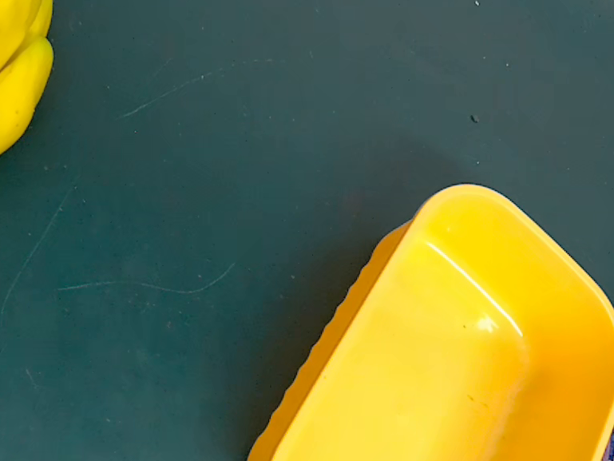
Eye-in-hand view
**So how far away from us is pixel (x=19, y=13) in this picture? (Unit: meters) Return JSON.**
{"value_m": 0.256}

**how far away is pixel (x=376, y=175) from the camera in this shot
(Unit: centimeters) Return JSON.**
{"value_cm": 39.1}

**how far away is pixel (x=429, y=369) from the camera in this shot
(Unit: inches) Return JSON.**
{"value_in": 14.5}

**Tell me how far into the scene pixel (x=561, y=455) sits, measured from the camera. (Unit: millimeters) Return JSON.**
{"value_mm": 337}

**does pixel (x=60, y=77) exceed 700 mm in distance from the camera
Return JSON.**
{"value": false}

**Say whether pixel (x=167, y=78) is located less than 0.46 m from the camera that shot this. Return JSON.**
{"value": true}

